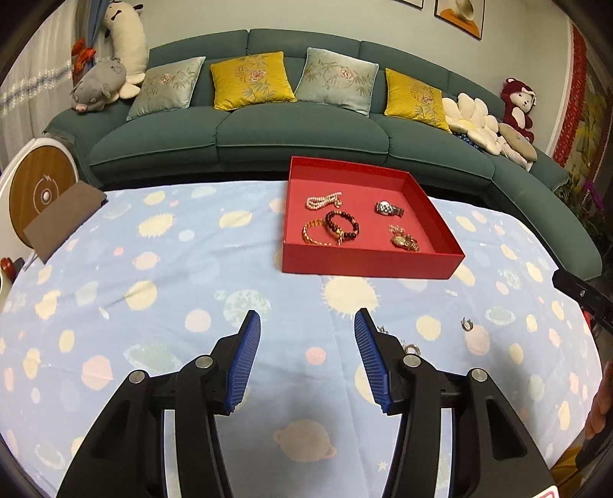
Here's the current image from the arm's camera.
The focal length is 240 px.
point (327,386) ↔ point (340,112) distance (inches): 44
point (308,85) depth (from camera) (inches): 40
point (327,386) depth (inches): 8
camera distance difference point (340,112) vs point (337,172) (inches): 21
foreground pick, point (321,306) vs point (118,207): point (321,306)
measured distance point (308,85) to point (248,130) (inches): 21
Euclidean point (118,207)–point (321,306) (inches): 17
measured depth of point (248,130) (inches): 31
